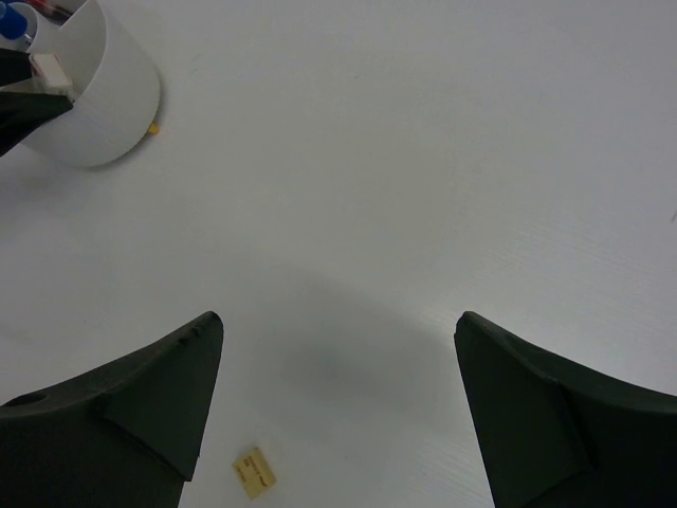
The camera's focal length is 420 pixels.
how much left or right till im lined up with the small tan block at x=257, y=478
6.6 centimetres to the left, more or less.
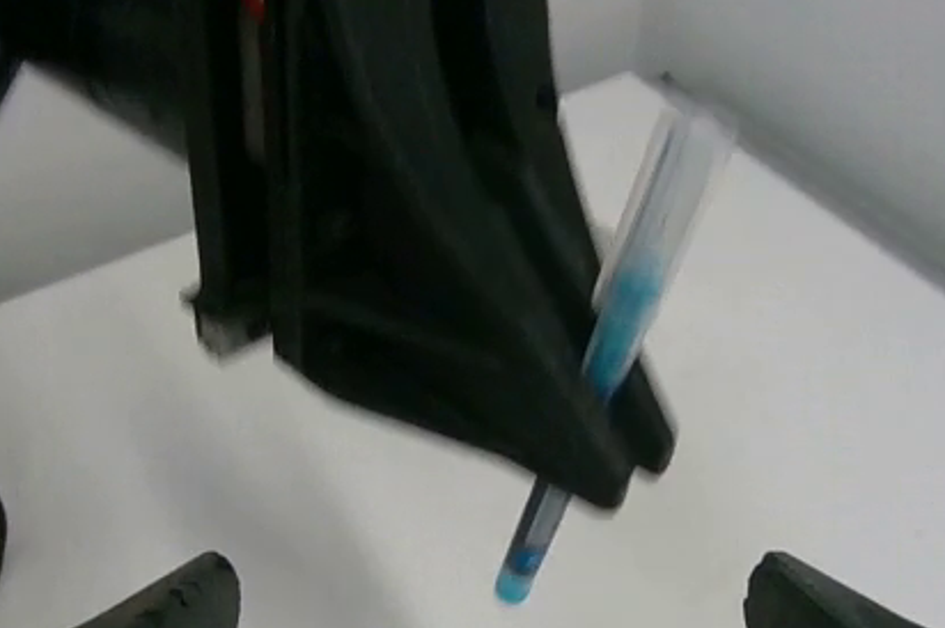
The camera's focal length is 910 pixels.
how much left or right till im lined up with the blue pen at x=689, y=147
3.2 centimetres to the right, more or less.
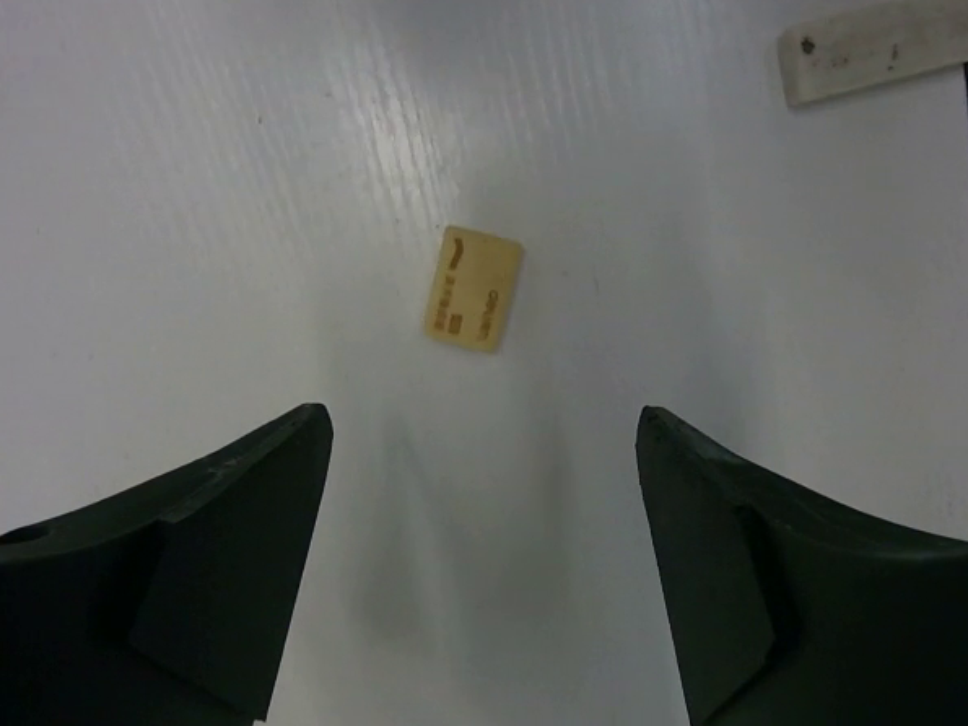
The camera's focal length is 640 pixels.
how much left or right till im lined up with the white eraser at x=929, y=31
12.0 centimetres to the right, more or less.
